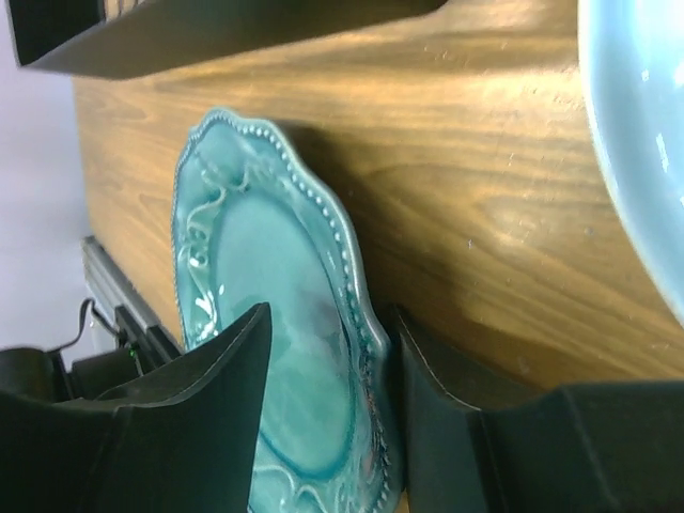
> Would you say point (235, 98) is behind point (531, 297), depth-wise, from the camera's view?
yes
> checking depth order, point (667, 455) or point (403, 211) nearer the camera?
point (667, 455)
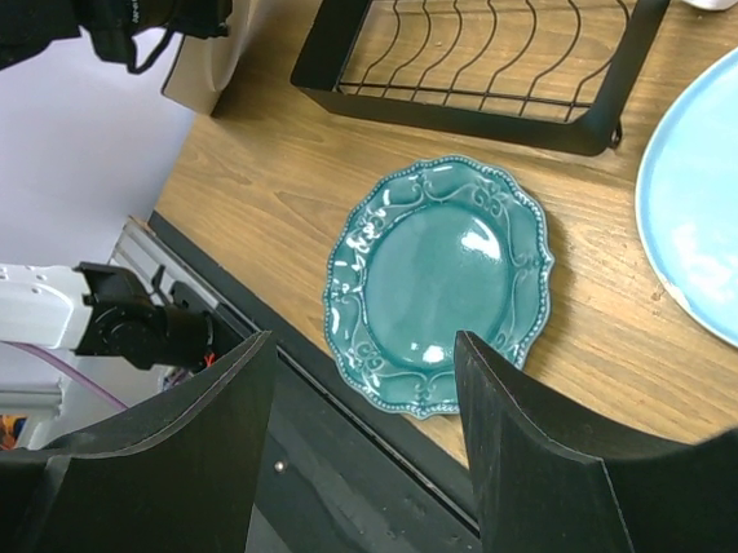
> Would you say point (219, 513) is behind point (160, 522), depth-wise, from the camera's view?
yes
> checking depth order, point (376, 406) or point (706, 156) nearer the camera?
point (706, 156)
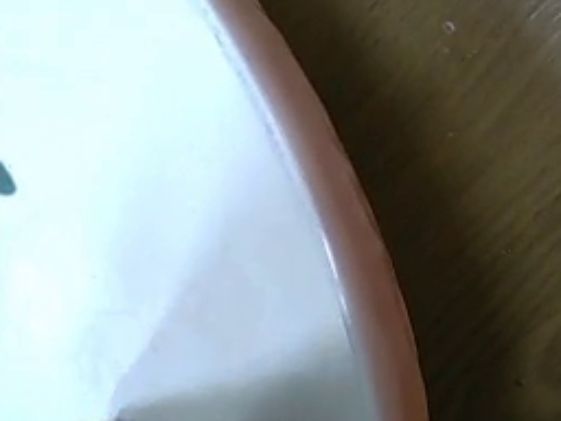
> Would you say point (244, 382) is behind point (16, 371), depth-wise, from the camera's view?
no
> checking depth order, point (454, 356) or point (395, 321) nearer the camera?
point (395, 321)
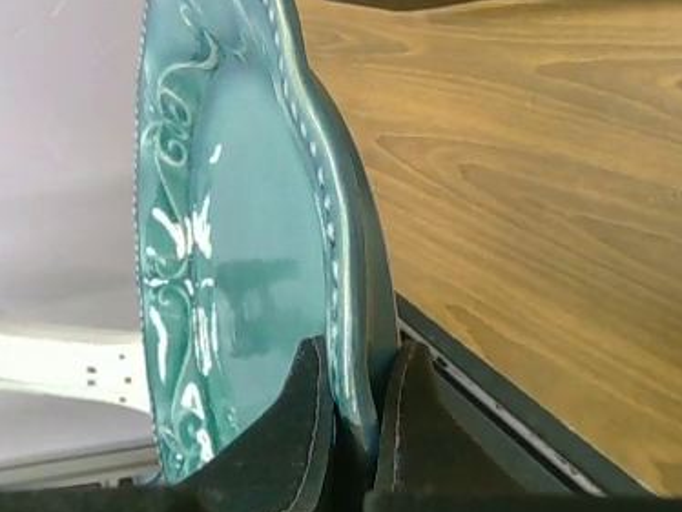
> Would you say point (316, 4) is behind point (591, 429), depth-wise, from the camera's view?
yes
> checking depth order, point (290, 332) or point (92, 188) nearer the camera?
point (290, 332)
